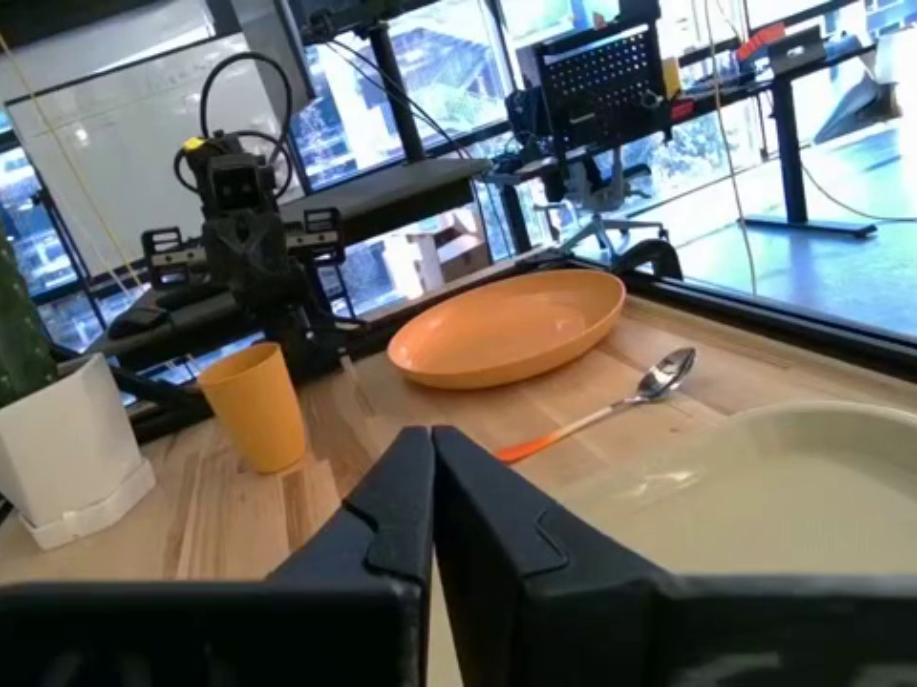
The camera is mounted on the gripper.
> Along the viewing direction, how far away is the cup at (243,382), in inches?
About 20.7 inches from the camera.
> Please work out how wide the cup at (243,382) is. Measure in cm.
Approximately 6.9 centimetres.
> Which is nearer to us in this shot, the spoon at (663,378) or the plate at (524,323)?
The spoon is in front.
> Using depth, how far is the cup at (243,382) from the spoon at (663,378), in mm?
It comes to 341 millimetres.
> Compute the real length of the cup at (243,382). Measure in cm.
Estimated 11.5 centimetres.
